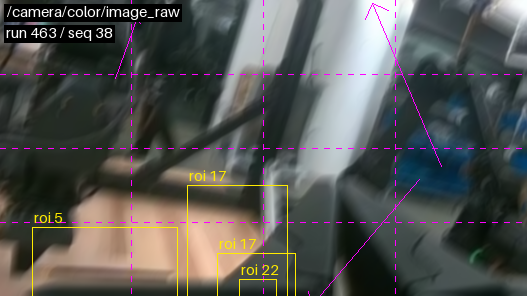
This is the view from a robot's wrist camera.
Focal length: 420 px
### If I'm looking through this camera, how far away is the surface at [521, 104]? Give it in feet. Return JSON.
{"estimate_ft": 15.1}

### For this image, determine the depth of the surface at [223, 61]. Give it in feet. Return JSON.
{"estimate_ft": 15.1}

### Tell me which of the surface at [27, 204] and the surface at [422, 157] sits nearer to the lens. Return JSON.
{"estimate": "surface at [27, 204]"}

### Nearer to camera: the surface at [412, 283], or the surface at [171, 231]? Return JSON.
{"estimate": "surface at [412, 283]"}

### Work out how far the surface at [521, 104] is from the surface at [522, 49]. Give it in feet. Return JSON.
{"estimate_ft": 2.1}

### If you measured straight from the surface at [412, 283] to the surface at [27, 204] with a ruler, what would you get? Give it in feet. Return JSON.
{"estimate_ft": 1.4}

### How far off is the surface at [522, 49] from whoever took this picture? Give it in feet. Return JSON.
{"estimate_ft": 15.0}

